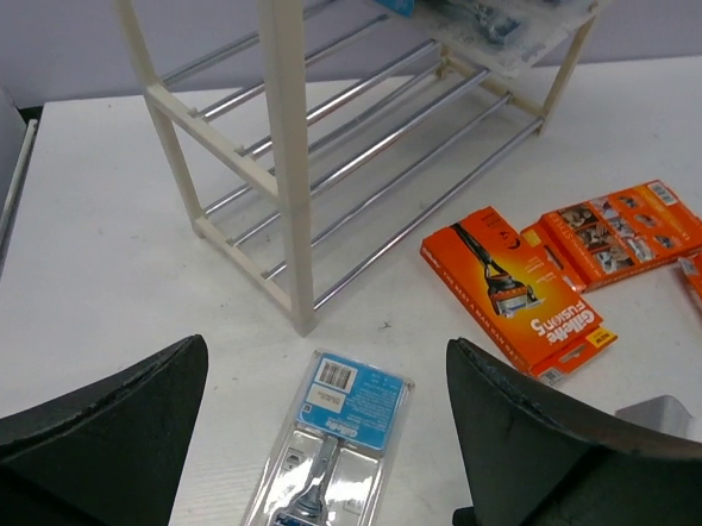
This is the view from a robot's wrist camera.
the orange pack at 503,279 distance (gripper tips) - 0.378 m.
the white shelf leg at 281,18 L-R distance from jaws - Left 0.024 m.
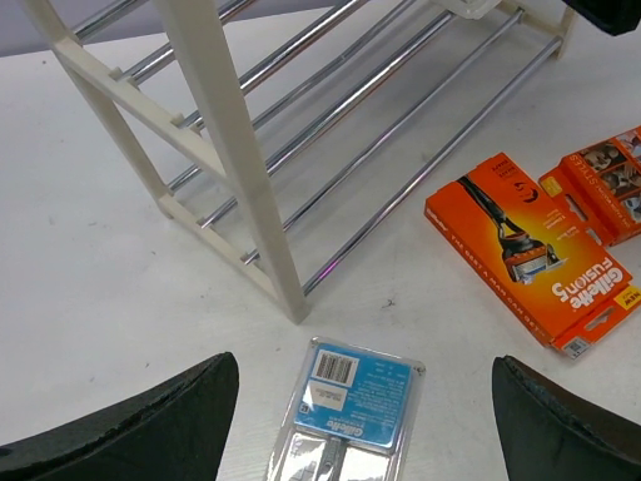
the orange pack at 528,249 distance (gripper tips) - 0.330 m.
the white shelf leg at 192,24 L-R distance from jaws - Left 0.065 m.
